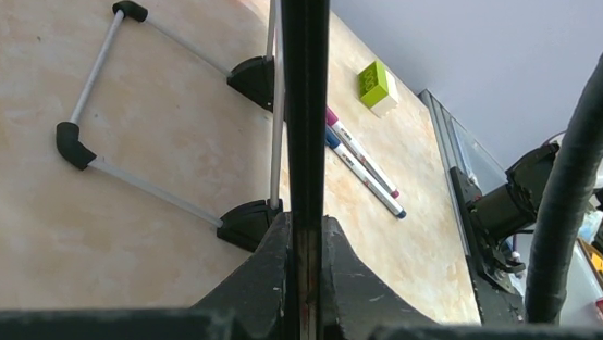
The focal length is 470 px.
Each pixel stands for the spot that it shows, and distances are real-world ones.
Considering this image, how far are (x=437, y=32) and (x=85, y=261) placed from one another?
2.389 ft

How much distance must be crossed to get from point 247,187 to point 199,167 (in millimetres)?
40

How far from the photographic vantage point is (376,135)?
560mm

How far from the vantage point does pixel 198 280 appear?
0.822 ft

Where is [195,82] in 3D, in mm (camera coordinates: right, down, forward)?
(-79, -65, 350)

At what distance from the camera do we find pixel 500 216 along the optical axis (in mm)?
591

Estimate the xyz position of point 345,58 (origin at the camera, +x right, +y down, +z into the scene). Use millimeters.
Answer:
(60, -152, 637)

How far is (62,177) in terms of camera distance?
0.739 feet

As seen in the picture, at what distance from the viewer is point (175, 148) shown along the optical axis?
0.295 m

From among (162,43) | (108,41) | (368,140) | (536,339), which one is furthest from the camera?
(368,140)

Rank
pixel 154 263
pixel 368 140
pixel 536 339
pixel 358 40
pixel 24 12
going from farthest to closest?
1. pixel 358 40
2. pixel 368 140
3. pixel 24 12
4. pixel 154 263
5. pixel 536 339

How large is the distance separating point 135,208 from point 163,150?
5.0cm

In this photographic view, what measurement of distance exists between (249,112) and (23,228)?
0.689 feet

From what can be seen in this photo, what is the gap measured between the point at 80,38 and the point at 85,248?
140 millimetres

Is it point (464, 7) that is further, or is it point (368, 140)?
point (464, 7)

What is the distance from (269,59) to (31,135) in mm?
203

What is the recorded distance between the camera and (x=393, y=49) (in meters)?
0.822

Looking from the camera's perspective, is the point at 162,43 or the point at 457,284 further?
the point at 457,284

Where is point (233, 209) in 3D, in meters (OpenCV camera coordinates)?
(-0.043, 0.025, 0.302)

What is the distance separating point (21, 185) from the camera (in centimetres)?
20.8

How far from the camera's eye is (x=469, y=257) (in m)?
0.558

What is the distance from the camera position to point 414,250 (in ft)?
1.525

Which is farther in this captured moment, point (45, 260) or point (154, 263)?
point (154, 263)
